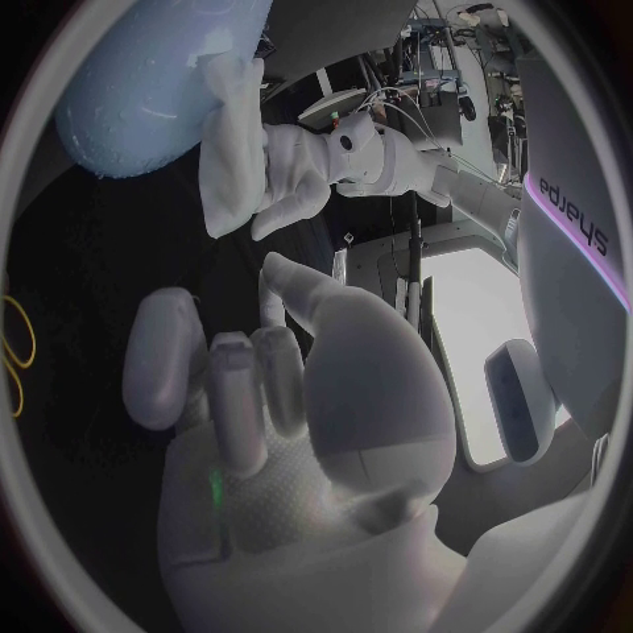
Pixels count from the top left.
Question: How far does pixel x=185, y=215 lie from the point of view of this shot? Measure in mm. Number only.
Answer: 559

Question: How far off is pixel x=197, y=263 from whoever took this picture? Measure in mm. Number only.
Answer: 624

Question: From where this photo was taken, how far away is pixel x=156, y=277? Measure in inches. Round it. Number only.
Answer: 18

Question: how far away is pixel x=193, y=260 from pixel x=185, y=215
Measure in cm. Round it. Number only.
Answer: 15

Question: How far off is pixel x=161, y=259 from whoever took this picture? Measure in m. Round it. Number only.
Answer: 0.48

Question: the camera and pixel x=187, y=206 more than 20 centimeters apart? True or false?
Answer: True

